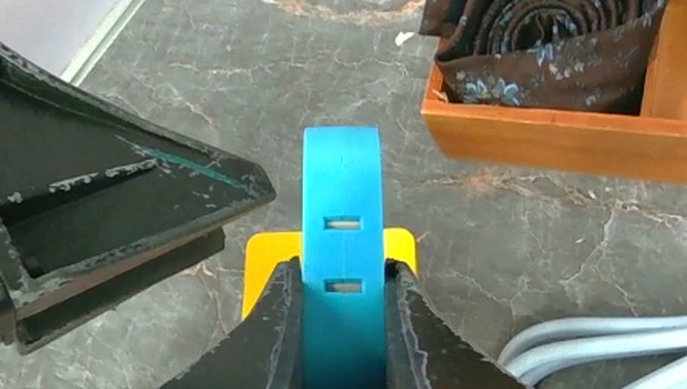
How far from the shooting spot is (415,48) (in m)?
0.353

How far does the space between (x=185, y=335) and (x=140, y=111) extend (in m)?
0.147

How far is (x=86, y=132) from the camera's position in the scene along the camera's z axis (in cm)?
18.2

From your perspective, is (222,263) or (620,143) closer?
(620,143)

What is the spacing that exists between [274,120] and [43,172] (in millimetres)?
205

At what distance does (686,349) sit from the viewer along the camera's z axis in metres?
0.240

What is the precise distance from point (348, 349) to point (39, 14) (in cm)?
44.9

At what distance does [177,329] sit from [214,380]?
276mm

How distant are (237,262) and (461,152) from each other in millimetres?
128

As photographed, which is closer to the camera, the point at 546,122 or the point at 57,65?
the point at 546,122

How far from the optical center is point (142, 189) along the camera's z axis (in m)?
0.184

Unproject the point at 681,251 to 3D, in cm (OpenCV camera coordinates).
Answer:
(14.0, 2.4, 27.1)

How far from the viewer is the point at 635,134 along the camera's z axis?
0.249 meters

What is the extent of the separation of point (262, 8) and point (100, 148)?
0.244 metres

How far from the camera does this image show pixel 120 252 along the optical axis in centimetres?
16.9

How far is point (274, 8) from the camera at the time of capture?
15.74 inches

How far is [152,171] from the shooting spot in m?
0.187

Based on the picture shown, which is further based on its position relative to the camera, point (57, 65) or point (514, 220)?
point (57, 65)

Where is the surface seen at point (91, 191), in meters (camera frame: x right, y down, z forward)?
(-0.066, -0.001, 0.176)

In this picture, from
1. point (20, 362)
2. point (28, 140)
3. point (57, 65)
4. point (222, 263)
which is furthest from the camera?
point (57, 65)

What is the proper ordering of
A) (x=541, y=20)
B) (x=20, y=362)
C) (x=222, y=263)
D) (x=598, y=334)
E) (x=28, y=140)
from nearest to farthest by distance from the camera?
(x=28, y=140) < (x=598, y=334) < (x=541, y=20) < (x=222, y=263) < (x=20, y=362)

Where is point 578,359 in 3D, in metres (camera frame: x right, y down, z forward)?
(0.092, 0.064, 0.257)

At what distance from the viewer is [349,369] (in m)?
0.124
